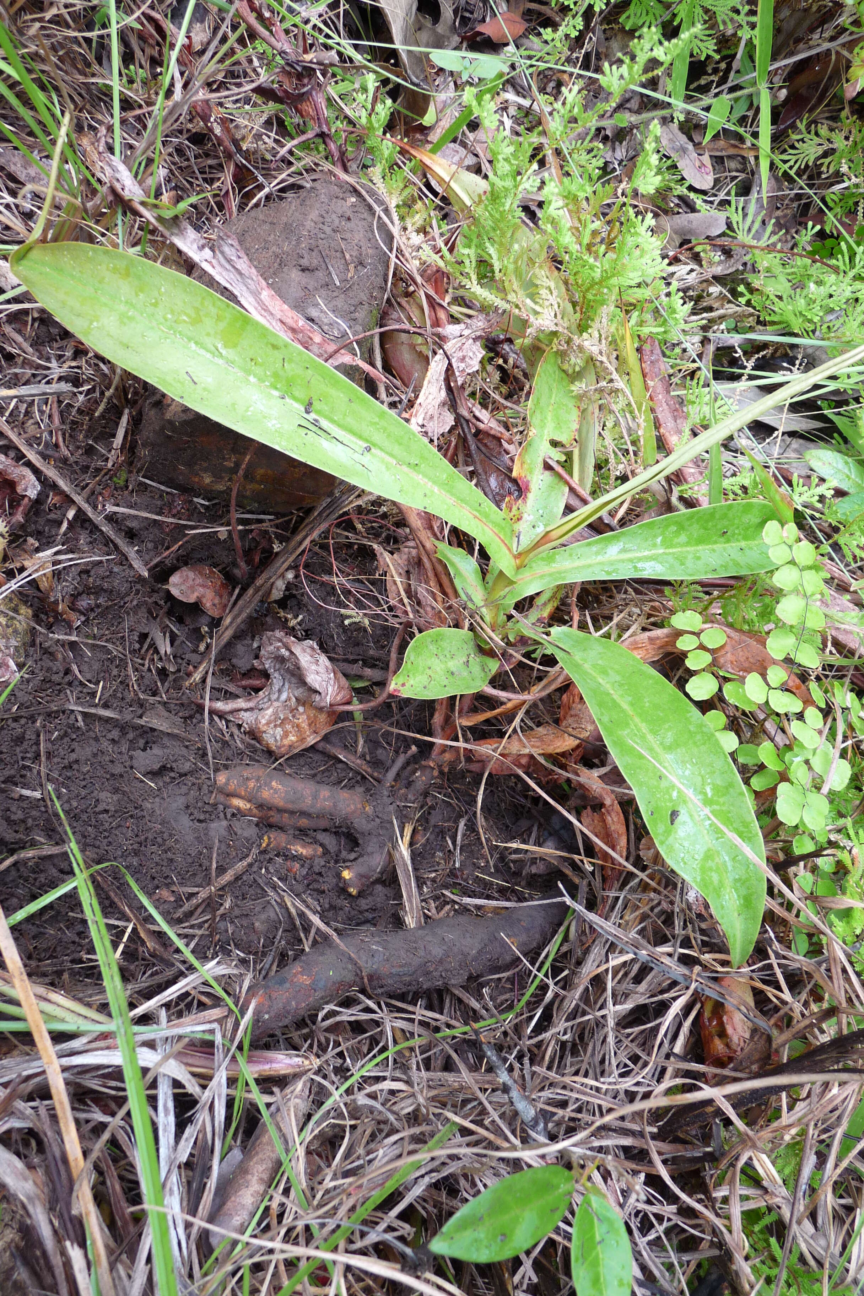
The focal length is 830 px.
Operator: From the camera, how far is the small rock? Tell me briefly.
Robot: 29.2 cm or so.
Operator: Checking: how far is the spot at pixel (679, 777) from my camera right now? Tell me briefly.
Robot: It's roughly 27.2 cm from the lens.
Operator: the curled dry leaf at (463, 363) or the broad green leaf at (250, 379) nearer to camera
Tell me briefly.
Robot: The broad green leaf is nearer the lens.
Operator: For this image, is the camera closer to the broken stick at (403, 962) or not, when compared with the spot at pixel (459, 28)? Yes or no?
Robot: yes
Operator: quick check: the spot at pixel (320, 1030) or the spot at pixel (588, 853) closer to cam? Tell me briefly.
Robot: I'd say the spot at pixel (320, 1030).
Operator: What's the distance between the broken stick at (403, 962) and the curled dry leaf at (463, 363)? Tell me briefly.
Robot: Roughly 21.6 cm in a straight line.
